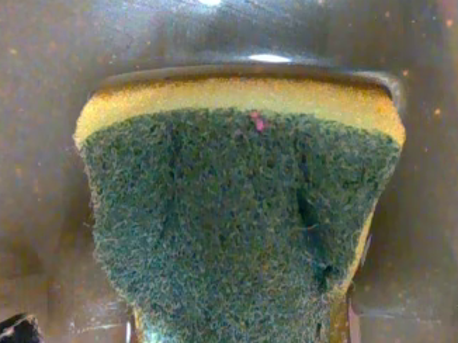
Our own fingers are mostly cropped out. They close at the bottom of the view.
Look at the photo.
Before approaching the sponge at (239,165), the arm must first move 0.003 m to the left and 0.039 m up.
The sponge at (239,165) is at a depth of 0.080 m.
